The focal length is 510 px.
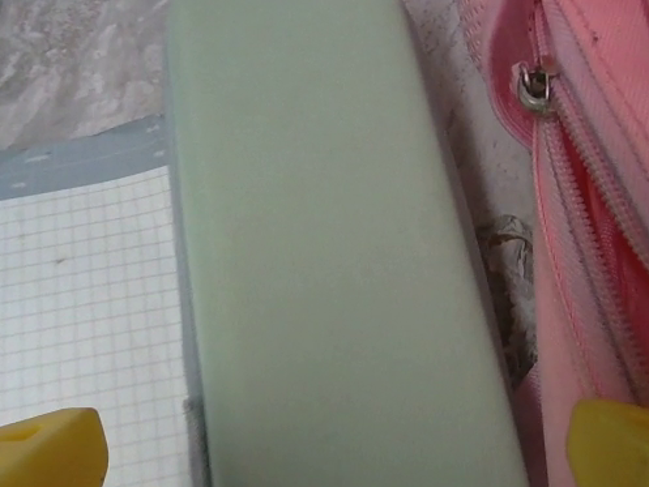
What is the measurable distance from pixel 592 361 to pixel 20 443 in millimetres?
111

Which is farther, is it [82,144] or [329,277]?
[82,144]

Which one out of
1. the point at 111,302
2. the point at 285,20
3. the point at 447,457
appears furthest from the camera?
the point at 111,302

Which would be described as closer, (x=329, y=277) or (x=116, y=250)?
(x=329, y=277)

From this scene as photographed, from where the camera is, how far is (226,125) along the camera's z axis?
131mm

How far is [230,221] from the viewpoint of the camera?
125 mm

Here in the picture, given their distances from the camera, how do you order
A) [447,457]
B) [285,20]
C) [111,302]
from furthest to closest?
[111,302]
[285,20]
[447,457]

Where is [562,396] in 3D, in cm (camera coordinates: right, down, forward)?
(5.4, 3.5, 11.5)

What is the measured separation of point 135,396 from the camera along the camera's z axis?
0.153 m

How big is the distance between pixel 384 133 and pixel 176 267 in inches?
3.08

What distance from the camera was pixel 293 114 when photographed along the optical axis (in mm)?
131

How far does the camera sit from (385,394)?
11.4cm

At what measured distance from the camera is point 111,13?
0.194m

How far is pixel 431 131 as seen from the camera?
0.131 meters

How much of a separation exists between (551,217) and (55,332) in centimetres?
14.7

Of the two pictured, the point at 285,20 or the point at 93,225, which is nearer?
the point at 285,20

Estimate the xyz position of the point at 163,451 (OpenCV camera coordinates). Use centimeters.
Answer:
(-4.7, 6.0, 14.9)

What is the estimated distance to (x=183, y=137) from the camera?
0.131m

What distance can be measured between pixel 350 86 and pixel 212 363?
0.078m

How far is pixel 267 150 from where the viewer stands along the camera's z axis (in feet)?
0.423

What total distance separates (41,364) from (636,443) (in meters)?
0.156

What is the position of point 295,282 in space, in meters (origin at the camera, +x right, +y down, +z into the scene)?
(-0.007, 0.009, 0.121)

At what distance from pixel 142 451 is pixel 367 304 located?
83 millimetres
